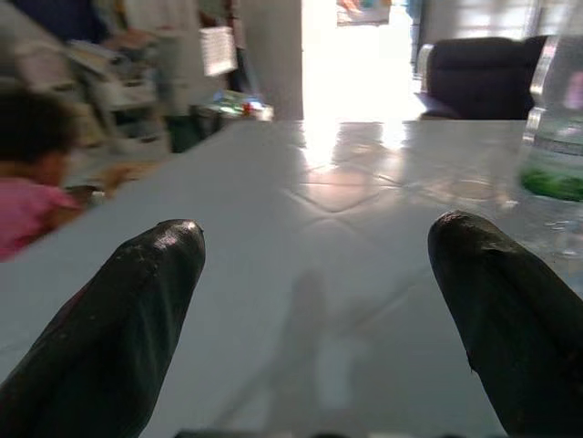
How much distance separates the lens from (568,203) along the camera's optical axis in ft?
0.76

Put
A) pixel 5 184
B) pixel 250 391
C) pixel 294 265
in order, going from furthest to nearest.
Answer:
1. pixel 5 184
2. pixel 294 265
3. pixel 250 391

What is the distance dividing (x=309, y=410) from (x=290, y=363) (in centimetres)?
2.8

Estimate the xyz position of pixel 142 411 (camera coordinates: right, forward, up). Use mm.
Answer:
(-29, 69, -36)

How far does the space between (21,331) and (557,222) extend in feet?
1.13

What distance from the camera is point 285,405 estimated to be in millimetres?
170

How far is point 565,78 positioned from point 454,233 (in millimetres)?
197

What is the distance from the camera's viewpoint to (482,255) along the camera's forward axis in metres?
0.07

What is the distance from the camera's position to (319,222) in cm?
34.0

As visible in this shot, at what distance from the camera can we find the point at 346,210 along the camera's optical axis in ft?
1.20

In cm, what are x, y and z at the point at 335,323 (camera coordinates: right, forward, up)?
(2.4, 21.6, -6.1)

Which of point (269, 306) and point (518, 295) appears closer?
point (518, 295)

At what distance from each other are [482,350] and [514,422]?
13 millimetres

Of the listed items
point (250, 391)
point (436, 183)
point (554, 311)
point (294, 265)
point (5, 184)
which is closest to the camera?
point (554, 311)

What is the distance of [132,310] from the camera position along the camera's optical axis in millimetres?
62

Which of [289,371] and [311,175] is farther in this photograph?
[311,175]

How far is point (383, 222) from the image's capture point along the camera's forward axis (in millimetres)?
336

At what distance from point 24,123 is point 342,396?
0.96 metres

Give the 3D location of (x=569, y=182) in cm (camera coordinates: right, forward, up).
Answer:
(16.6, 22.3, 2.1)

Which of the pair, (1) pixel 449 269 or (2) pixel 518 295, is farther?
(1) pixel 449 269

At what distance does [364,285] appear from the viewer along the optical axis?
24.7cm

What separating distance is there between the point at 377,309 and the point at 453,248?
14.7 centimetres

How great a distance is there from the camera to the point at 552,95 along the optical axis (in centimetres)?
22.6
